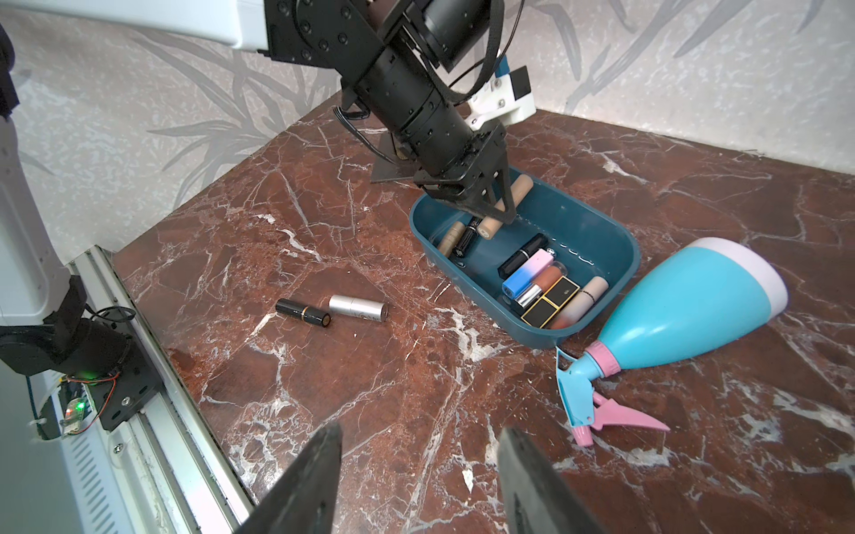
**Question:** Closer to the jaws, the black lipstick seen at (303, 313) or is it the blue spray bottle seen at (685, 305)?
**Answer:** The blue spray bottle.

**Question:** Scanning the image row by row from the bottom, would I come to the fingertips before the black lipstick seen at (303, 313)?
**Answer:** Yes.

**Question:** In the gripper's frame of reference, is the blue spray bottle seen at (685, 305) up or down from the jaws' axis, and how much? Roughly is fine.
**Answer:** Down 6 cm.

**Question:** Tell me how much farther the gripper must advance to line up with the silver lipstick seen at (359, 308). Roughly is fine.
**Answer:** 26 cm.

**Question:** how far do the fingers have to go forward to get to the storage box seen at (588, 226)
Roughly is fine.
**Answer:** 28 cm.

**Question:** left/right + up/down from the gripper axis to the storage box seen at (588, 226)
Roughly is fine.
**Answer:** Right 20 cm / down 3 cm.

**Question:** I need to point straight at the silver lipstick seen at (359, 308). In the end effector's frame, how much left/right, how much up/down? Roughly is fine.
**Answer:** Left 8 cm / down 13 cm.

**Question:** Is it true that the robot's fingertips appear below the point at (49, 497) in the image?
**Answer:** No.

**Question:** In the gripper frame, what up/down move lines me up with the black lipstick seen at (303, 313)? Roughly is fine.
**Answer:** Down 14 cm.

